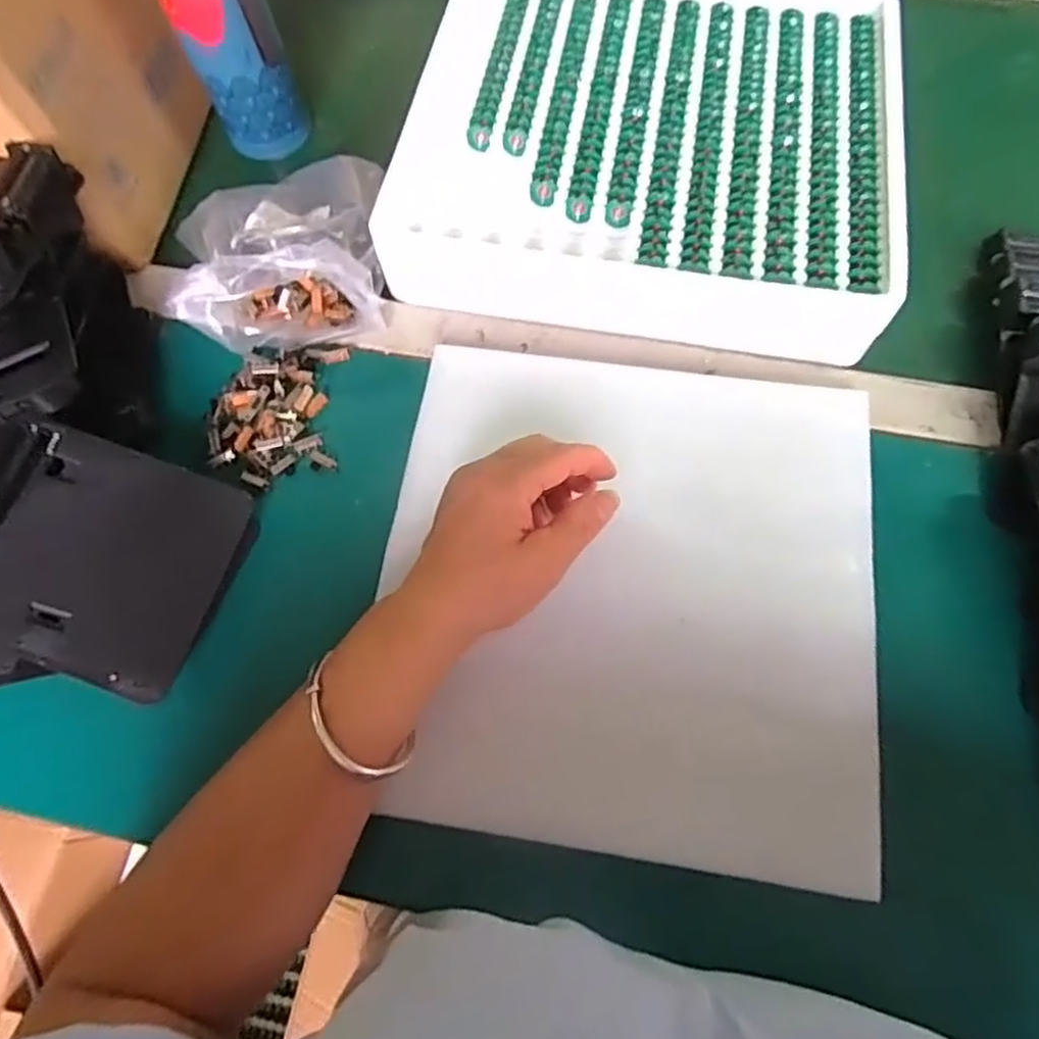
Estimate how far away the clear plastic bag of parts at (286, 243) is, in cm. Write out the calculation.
Opposite edges: (161, 309), (381, 309)
Real size ~ 14.7 cm
Size in the image = 381 - 161 = 220 px
Focal length ~ 680 px
Distance = focal length * real size / size in the image = 680 * 14.7 / 220 = 45.4 cm
